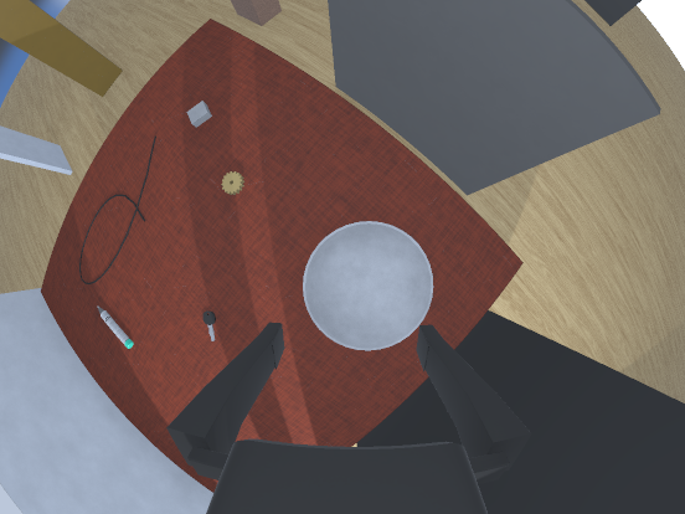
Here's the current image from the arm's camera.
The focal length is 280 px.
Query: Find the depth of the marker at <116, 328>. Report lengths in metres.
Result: 0.38 metres
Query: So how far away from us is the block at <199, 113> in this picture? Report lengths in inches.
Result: 14 inches
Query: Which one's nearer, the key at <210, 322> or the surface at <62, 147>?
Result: the key at <210, 322>
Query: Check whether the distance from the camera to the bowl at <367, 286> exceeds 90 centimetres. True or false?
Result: false
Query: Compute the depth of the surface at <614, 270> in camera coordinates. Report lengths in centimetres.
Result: 107 centimetres
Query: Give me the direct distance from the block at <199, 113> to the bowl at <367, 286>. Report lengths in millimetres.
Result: 366 millimetres
